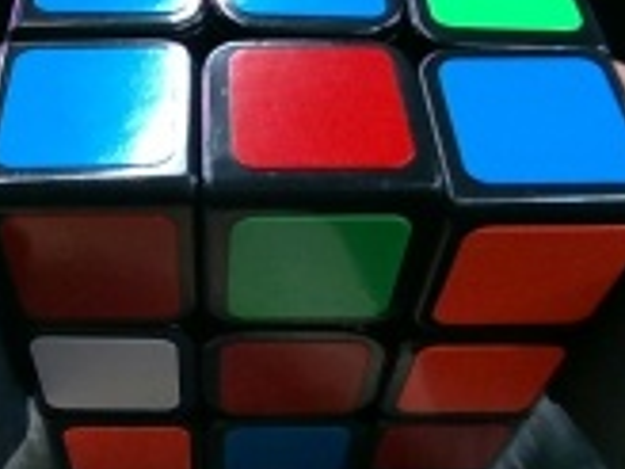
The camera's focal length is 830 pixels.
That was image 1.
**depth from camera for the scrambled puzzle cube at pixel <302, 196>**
About 7.4 cm

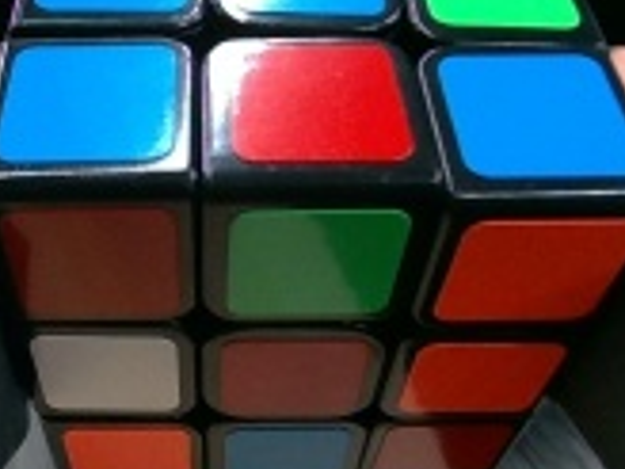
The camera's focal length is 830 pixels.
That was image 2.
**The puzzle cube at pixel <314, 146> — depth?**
About 7.6 cm

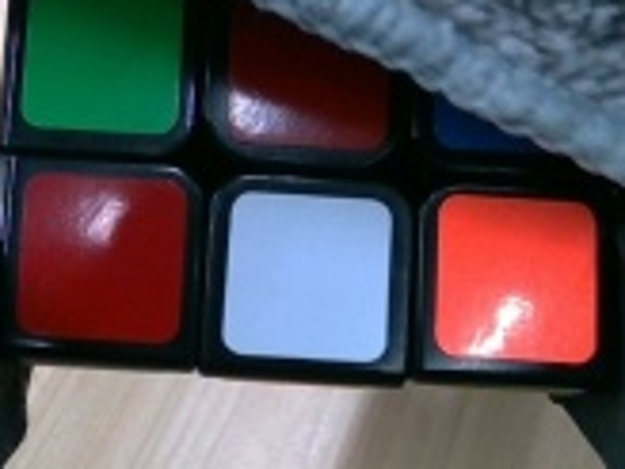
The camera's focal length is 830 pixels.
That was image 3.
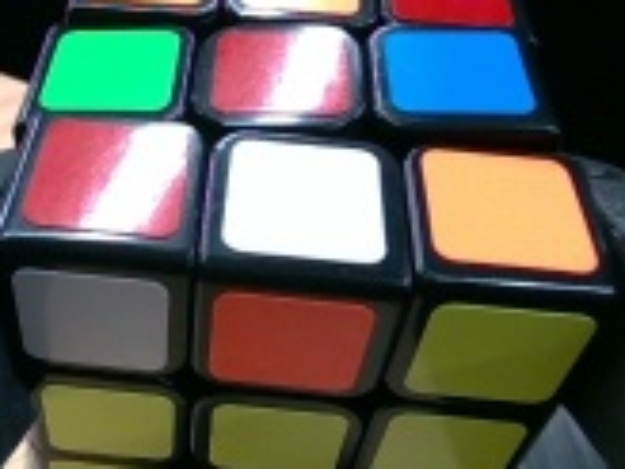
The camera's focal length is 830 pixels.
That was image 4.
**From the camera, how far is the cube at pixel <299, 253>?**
About 8.1 cm

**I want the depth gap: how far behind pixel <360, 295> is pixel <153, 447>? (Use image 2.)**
About 2.2 cm

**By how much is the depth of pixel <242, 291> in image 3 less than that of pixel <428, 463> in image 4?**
2.0 cm

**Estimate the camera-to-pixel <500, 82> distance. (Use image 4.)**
About 9.7 cm

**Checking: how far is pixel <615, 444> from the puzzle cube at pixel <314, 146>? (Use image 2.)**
About 4.5 cm

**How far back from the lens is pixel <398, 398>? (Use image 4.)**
About 9.3 cm

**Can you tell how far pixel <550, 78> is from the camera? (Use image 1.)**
About 8.4 cm

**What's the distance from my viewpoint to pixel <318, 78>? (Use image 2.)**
About 8.0 cm

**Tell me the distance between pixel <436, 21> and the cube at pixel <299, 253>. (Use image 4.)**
About 3.9 cm

